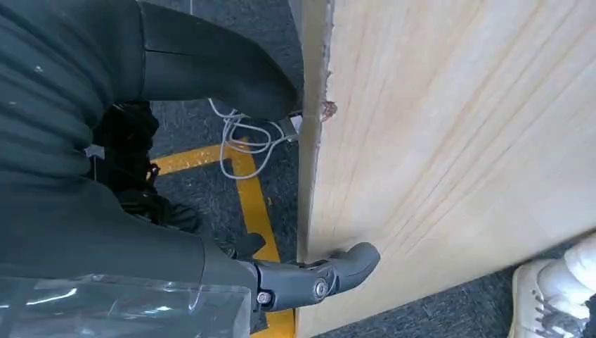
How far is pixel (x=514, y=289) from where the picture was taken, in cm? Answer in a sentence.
Pixel (x=514, y=289) appears at a camera distance of 38.5 cm.
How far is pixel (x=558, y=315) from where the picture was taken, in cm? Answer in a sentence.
Pixel (x=558, y=315) appears at a camera distance of 33.3 cm.
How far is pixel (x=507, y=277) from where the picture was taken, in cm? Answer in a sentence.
Pixel (x=507, y=277) appears at a camera distance of 40.3 cm.
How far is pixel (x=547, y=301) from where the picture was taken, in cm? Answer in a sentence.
Pixel (x=547, y=301) appears at a camera distance of 34.1 cm.
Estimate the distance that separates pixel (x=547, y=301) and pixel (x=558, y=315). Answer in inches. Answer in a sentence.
In the real scene, pixel (x=547, y=301) and pixel (x=558, y=315) are separated by 0.6 in, point to point.
